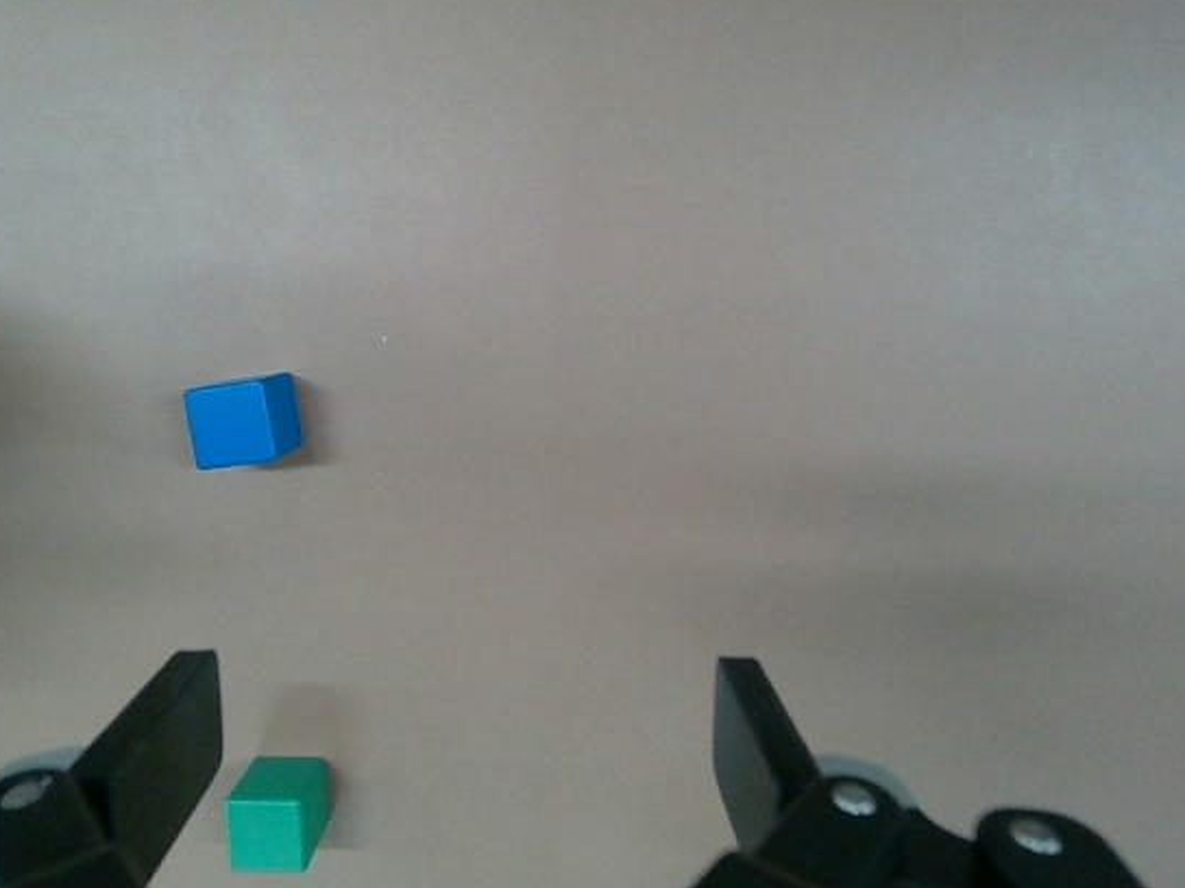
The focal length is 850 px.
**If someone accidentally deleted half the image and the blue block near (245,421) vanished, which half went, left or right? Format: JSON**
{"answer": "left"}

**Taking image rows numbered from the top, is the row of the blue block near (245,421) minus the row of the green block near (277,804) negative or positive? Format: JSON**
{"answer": "negative"}

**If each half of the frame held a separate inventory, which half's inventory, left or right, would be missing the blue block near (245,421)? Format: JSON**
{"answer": "right"}

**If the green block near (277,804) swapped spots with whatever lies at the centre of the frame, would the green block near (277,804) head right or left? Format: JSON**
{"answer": "right"}

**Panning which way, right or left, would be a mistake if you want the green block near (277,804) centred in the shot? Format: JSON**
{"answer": "right"}

